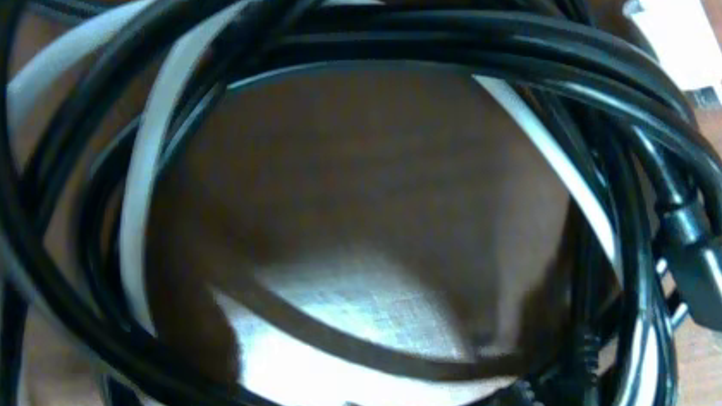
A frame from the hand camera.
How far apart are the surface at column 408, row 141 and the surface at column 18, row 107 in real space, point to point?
Around 0.057 meters
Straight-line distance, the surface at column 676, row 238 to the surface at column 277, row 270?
Around 0.067 meters
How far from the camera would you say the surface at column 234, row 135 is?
Around 0.087 meters
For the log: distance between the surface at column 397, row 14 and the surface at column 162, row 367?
Around 0.058 meters
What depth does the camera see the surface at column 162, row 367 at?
Around 0.075 meters
